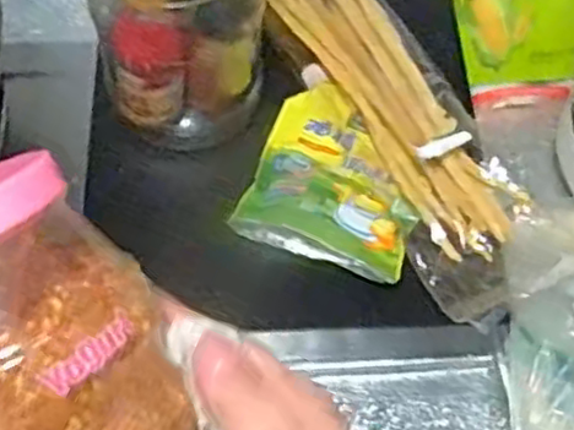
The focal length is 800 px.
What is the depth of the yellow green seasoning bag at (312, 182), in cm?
67.2
